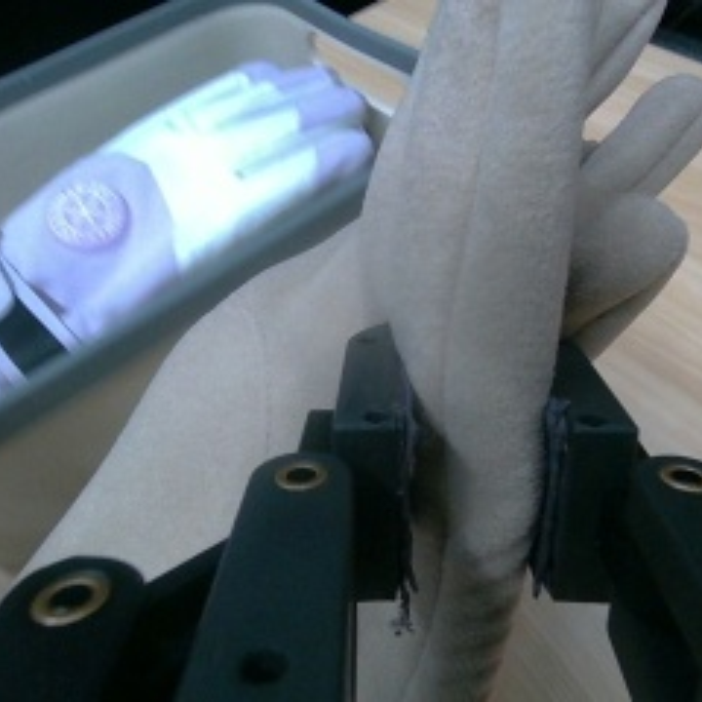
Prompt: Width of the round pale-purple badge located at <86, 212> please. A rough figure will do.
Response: about 3 centimeters

